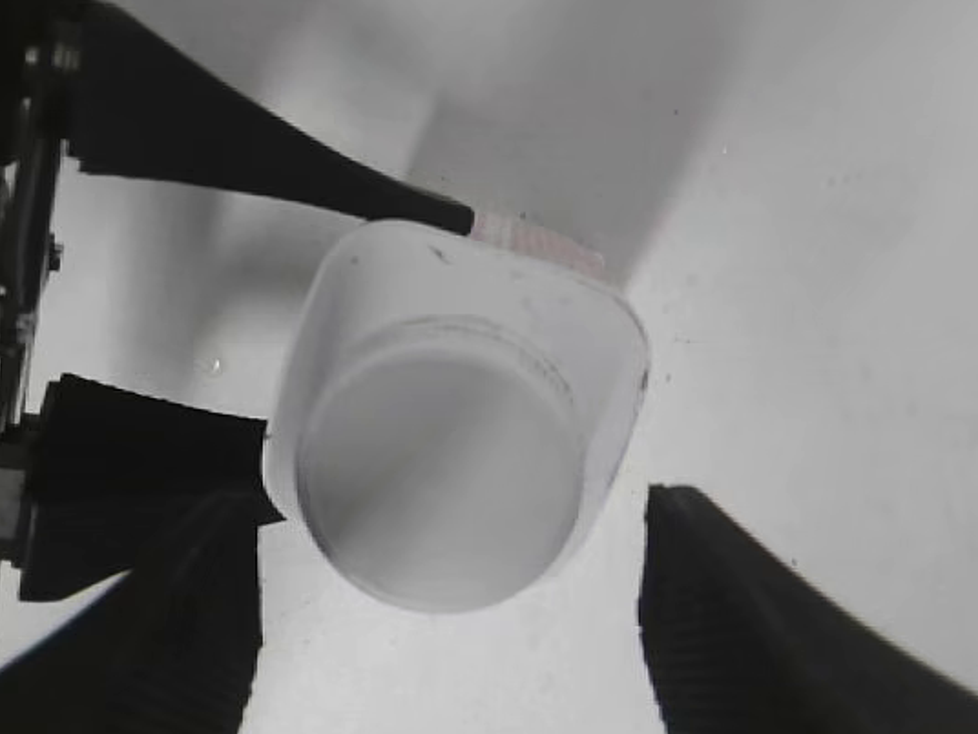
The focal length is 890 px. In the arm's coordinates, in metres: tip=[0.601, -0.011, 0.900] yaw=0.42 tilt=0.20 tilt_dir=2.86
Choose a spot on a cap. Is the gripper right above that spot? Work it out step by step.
Cap: pixel (436, 475)
Spot straight below the gripper: (452, 554)
Offset right in the image ~ -0.001 m
Offset up in the image ~ 0.012 m
Image right, in the arm's axes = (cos(yaw), sin(yaw)) = (cos(0.42), sin(0.42)) = (0.913, 0.408)
Image up, in the arm's axes = (-sin(yaw), cos(yaw)) = (-0.408, 0.913)
Move = offset right * image right + offset up * image up = -0.001 * (0.913, 0.408) + 0.012 * (-0.408, 0.913) = (-0.006, 0.011) m
New position = tip + move = (0.601, -0.011) + (-0.006, 0.011) = (0.595, 0.000) m
Length of the move = sqrt((-0.006)**2 + 0.011**2) = 0.013 m
Lined up (within 0.02 m)? 0.013 < 0.02, so yes
